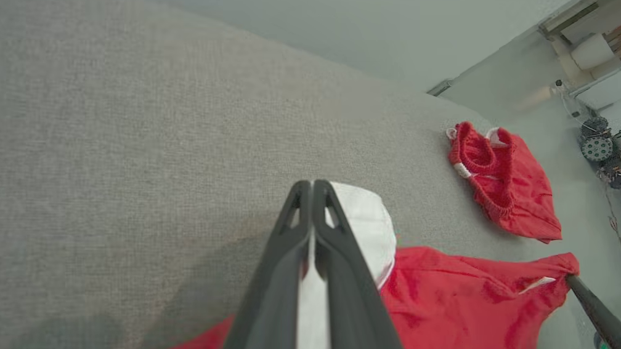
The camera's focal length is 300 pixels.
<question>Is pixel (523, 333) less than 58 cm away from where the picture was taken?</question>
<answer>yep</answer>
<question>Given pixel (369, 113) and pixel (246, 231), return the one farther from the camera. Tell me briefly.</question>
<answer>Looks like pixel (369, 113).</answer>
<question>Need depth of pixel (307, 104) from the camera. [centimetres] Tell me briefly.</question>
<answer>The depth is 28.6 cm.</answer>
